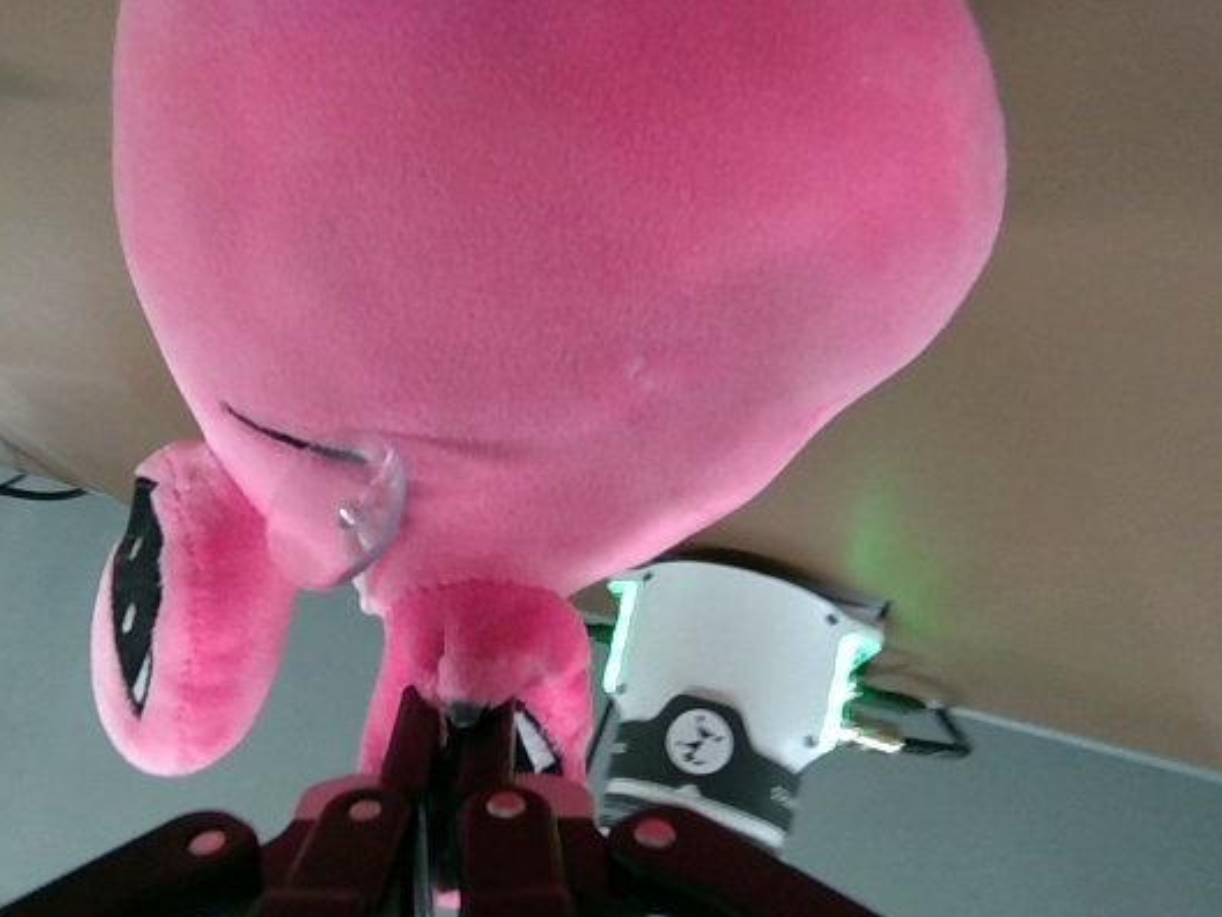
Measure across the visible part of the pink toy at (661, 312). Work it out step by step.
Physical size ≈ 14.3 cm
Endpoints: (143, 307), (948, 316)
Size in pixels = sqrt((948 - 143)^2 + (316 - 307)^2) = 805 px
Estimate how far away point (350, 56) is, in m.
0.13
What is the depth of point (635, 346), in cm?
14.4
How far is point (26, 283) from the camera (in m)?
0.56
